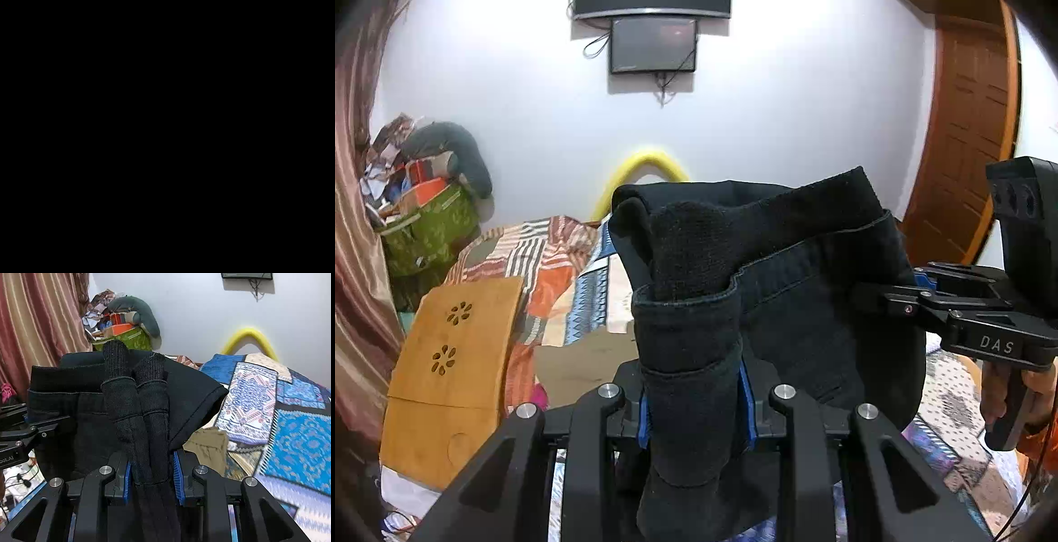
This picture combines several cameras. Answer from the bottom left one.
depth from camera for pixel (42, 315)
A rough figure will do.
106 centimeters.

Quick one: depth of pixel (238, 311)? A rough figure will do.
107 centimeters.

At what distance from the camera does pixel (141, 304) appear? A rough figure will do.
133 centimeters.

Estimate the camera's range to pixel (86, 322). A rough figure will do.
146 centimeters.

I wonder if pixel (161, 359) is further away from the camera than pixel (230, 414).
No.

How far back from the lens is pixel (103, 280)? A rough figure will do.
145 centimeters.

